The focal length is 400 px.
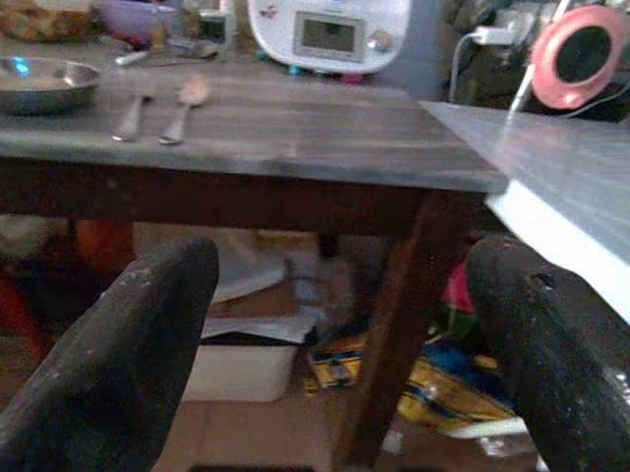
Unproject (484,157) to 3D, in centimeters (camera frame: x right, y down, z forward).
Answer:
(18.4, -8.8, 44.5)

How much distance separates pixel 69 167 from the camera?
0.334 metres

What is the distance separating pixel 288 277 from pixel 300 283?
0.032 m

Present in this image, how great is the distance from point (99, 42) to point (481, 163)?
0.655 metres

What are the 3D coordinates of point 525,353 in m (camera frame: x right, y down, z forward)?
(0.039, 0.022, 0.076)

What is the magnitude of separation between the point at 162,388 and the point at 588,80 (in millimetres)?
800

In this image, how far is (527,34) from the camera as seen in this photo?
698 mm

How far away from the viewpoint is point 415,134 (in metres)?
0.484

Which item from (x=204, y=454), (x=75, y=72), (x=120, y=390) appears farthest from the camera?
(x=204, y=454)

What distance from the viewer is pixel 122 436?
0.204ft

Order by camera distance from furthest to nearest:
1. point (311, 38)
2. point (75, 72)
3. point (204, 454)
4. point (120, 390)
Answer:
point (204, 454) > point (311, 38) > point (75, 72) > point (120, 390)

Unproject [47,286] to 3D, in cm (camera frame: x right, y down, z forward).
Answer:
(-62.1, 11.4, 91.1)

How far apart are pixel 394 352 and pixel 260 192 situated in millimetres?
303

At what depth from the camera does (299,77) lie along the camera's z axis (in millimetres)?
666

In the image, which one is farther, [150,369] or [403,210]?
[403,210]

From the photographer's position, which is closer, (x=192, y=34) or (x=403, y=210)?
(x=403, y=210)

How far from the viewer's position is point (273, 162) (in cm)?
35.9

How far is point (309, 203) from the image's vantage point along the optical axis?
0.383m

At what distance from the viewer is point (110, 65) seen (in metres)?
0.563

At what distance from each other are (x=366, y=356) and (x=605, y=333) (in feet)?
1.843

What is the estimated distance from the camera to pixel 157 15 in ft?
2.276

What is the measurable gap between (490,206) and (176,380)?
1.318 ft
